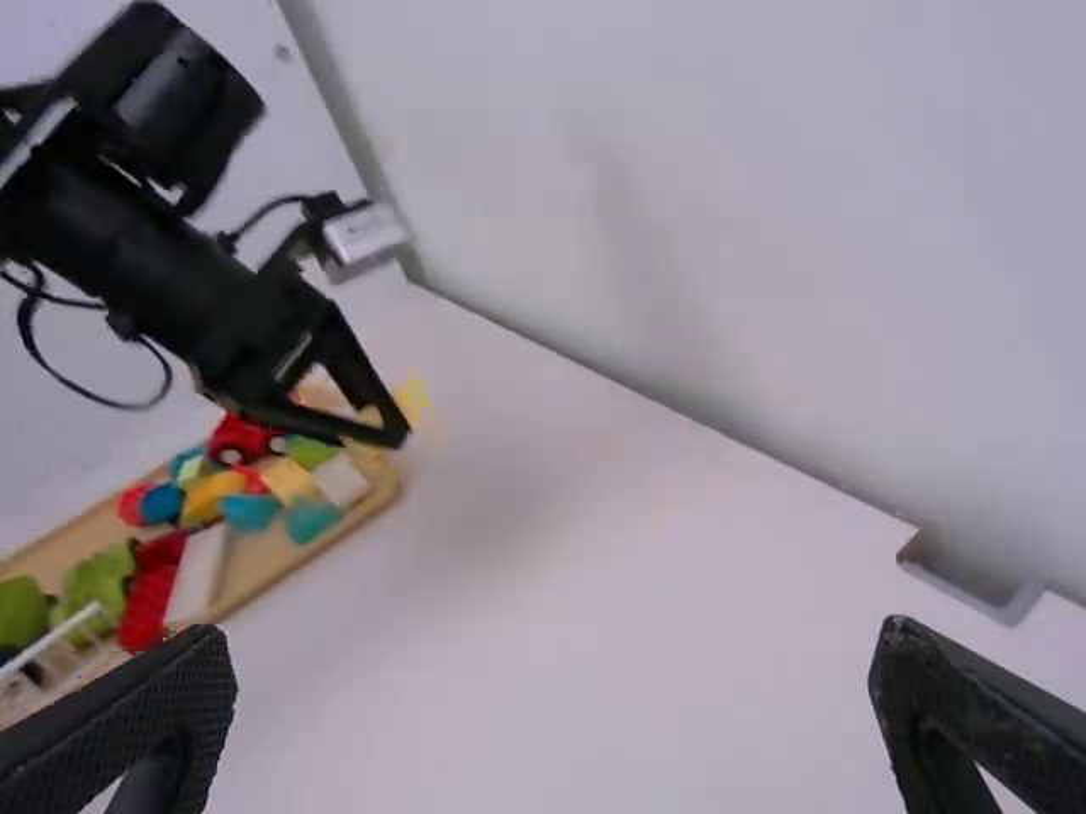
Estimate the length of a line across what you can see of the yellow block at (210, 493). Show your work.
Physical size ≈ 6.1 cm
Edge pixels: (181, 523), (232, 472)
Size in the image = sqrt((232 - 181)^2 + (523 - 472)^2) = 72 px
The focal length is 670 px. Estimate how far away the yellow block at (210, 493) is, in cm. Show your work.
Distance = focal length * physical size / size in the image = 670 * 6.1 / 72 = 56.8 cm
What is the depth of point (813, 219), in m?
0.36
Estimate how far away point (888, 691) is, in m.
0.09
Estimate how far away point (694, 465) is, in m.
0.48
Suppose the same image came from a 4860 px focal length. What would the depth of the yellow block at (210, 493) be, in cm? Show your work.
Distance = focal length * physical size / size in the image = 4860 * 6.1 / 72 = 411.8 cm
